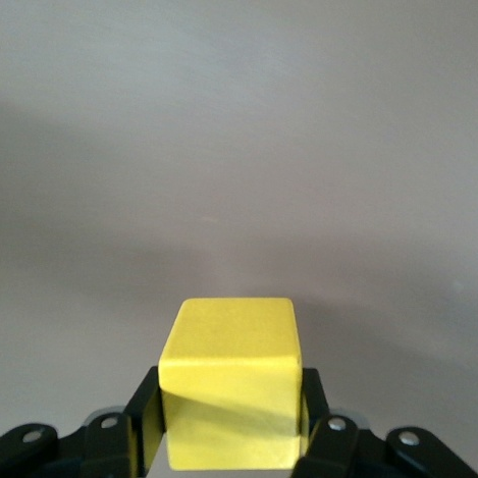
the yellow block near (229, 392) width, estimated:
2 in
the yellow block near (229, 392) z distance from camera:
5 in
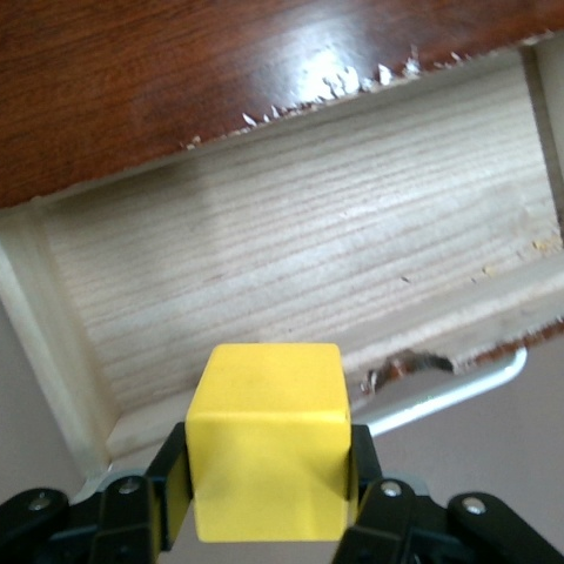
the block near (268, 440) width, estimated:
2 in
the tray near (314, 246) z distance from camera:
10 in
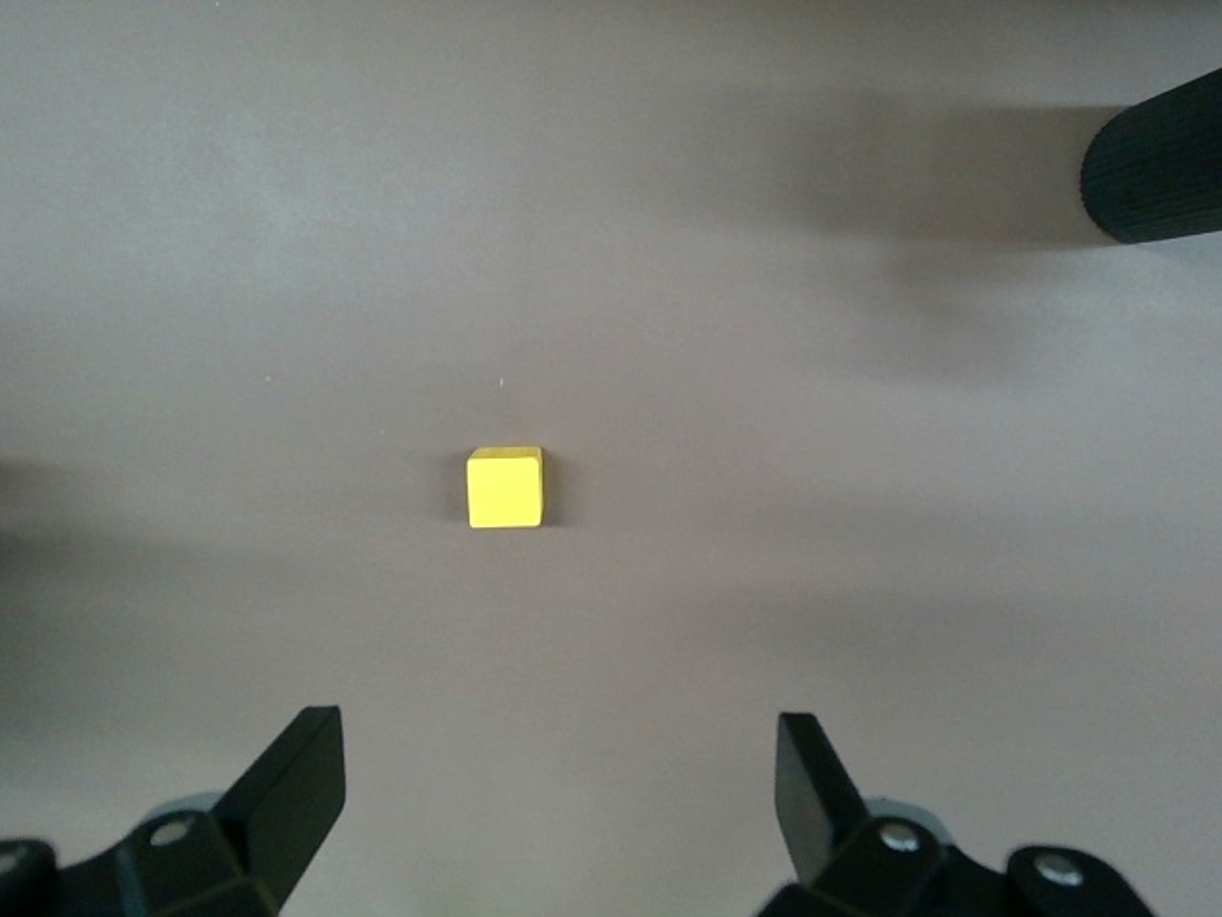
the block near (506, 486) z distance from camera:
20 in
